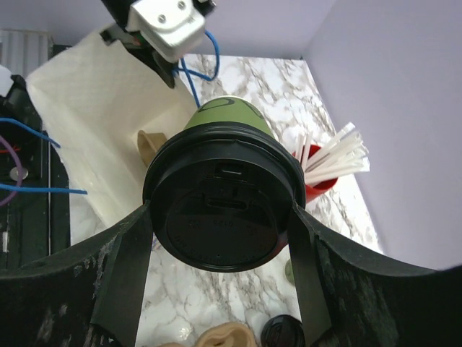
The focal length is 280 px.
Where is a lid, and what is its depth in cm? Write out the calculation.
Location: (224, 211)
Endpoints: (170, 138), (281, 249)
Size in pixels = √((281 - 170)² + (249 - 138)²) = 157 px
Real size ≈ 8.3 cm
Distance from the camera = focal length · real size / size in pixels = 280 · 8.3 / 157 = 14.8 cm
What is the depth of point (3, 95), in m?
0.444
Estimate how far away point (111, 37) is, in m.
0.305
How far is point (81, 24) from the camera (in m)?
0.701
